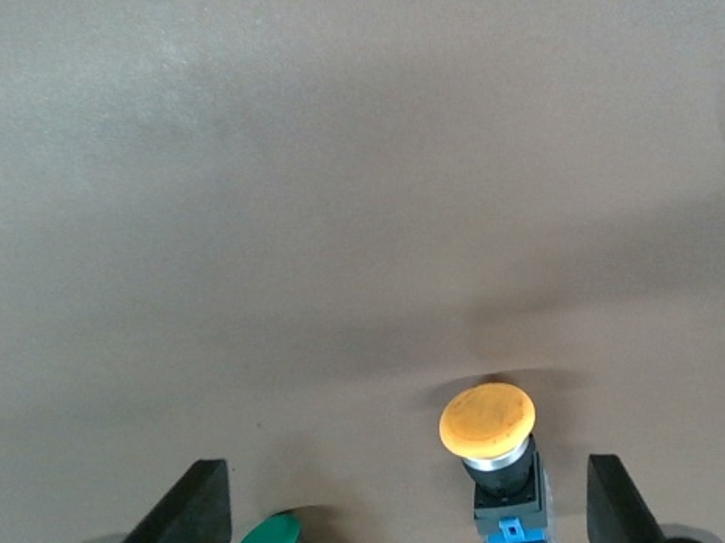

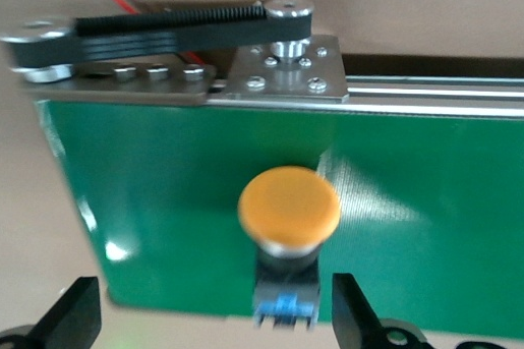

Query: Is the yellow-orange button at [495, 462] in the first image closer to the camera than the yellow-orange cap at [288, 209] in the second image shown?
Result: no
